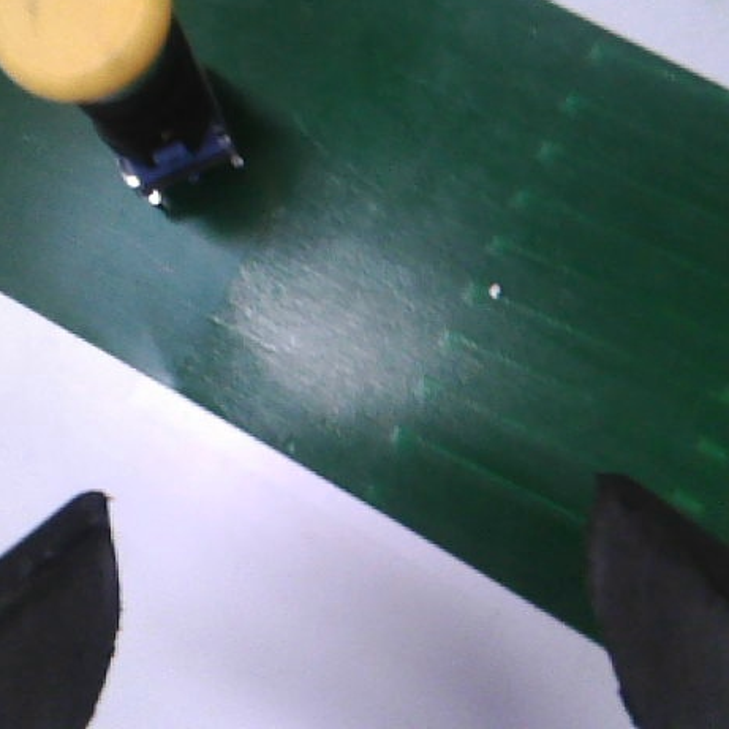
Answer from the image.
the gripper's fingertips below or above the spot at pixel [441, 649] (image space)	above
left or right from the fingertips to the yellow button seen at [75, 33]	left
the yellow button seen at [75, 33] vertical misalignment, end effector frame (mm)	71 up
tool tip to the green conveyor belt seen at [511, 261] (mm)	121
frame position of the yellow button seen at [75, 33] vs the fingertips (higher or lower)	higher
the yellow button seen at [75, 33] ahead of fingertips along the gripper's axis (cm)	6.1
